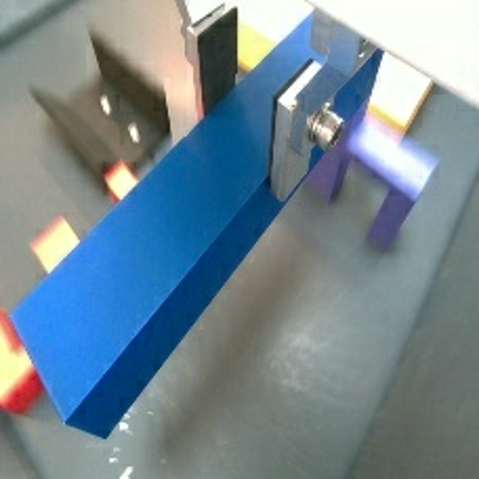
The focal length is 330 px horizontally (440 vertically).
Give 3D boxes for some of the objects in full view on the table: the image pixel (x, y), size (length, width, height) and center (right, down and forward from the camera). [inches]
purple bridge block: [404, 167], [4.6, 3.3, 2.7], [5.5, -2.9, 12.1] in

